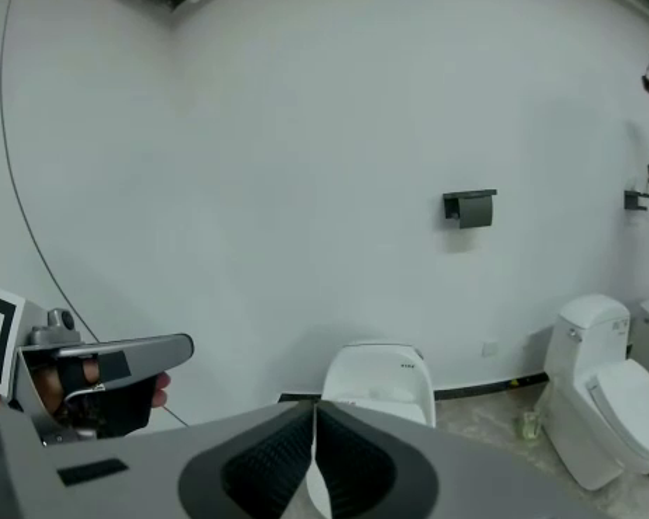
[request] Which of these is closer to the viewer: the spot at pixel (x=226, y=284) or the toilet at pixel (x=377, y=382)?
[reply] The closer one is the toilet at pixel (x=377, y=382).
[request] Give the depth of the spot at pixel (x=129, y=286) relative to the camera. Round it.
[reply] It's about 21 inches away.
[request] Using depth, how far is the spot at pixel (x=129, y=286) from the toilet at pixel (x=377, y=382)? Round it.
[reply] Straight line: 36 inches.
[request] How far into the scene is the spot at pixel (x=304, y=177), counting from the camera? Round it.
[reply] 35 inches or so.
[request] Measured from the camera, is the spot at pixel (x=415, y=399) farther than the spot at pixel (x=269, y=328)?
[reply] Nope.
